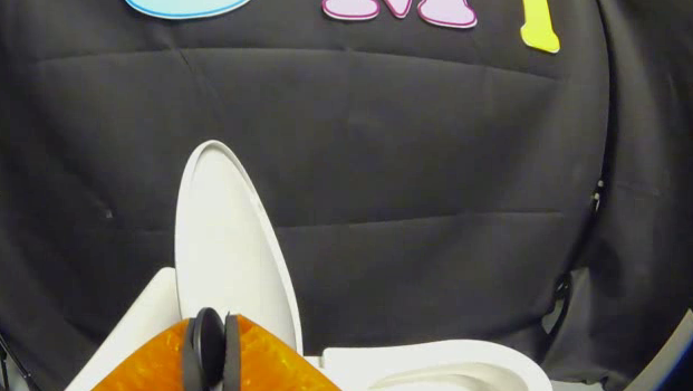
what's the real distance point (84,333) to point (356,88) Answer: roughly 99.2 cm
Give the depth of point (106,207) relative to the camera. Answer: roughly 64.1 cm
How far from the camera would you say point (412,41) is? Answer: roughly 71.8 cm
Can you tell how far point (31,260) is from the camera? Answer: roughly 63.8 cm
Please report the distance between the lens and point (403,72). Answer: roughly 73.1 cm
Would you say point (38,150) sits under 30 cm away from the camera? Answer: no
